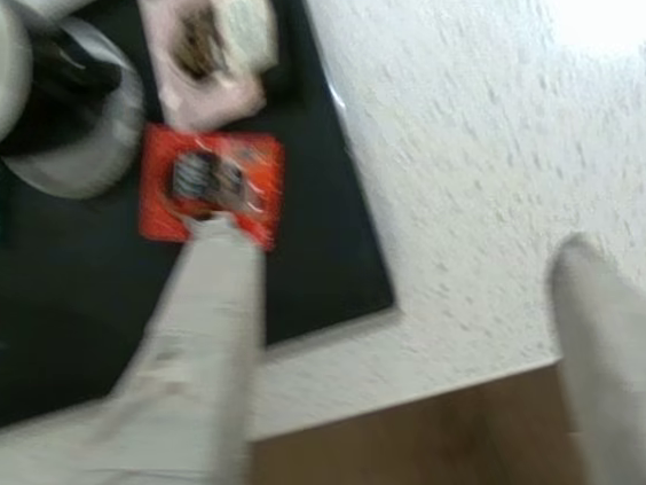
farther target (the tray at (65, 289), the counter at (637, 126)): the tray
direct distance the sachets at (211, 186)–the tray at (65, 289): 13.6 cm
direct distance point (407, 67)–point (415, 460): 87.2 cm
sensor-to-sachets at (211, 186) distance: 44.4 cm
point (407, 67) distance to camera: 42.1 cm
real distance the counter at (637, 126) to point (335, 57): 17.2 cm
